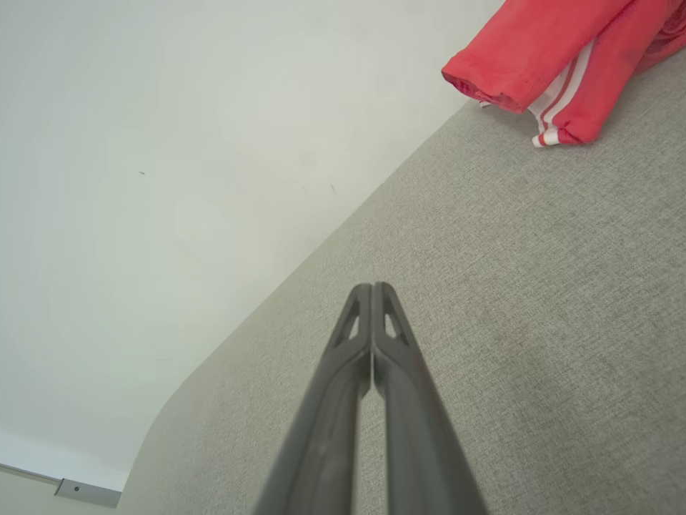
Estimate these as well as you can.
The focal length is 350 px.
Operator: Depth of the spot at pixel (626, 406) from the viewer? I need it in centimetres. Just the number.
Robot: 12.0
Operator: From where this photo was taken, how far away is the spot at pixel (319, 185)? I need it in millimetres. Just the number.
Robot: 608
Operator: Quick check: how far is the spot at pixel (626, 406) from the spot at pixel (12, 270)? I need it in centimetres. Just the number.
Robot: 93.9
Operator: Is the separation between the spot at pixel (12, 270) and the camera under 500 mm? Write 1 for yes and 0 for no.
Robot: 0
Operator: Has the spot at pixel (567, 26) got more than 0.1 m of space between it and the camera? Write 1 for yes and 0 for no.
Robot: 1
